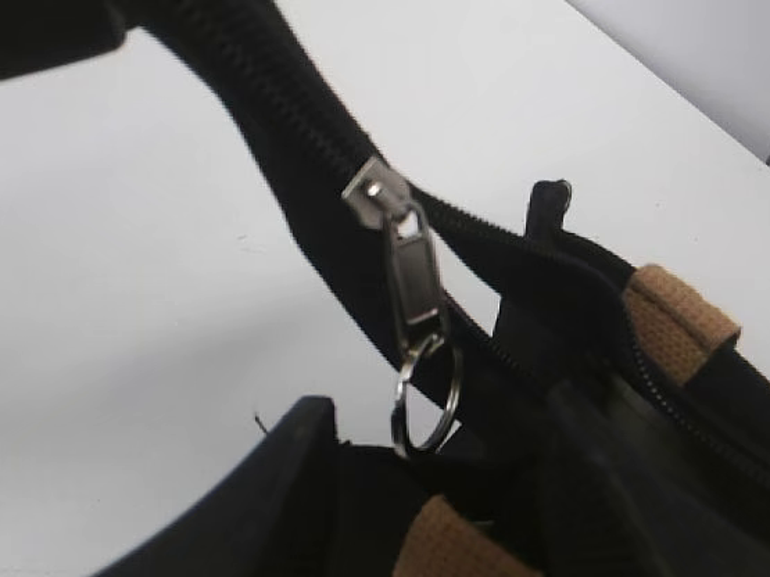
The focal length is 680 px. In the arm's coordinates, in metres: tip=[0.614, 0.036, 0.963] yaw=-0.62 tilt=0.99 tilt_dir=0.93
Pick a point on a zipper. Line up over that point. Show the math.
Zipper: at (412, 276)
Where the gripper would land: (436, 493)
Gap right in the image ≈ -0.006 m
Gap up in the image ≈ 0.025 m
Image right, in the arm's axes = (cos(yaw), sin(yaw)) = (cos(-0.62), sin(-0.62)) = (0.814, -0.581)
Image up, in the arm's axes = (-sin(yaw), cos(yaw)) = (0.581, 0.814)
Move = gap right · image right + gap up · image up = -0.006 · (0.814, -0.581) + 0.025 · (0.581, 0.814) = (0.010, 0.024) m
Target = tip + move = (0.614, 0.036) + (0.010, 0.024) = (0.624, 0.060) m
Distance to move = √(0.010² + 0.024²) = 0.026 m
Lined up before the move (within 0.02 m)? 0.026 ≥ 0.02, so no
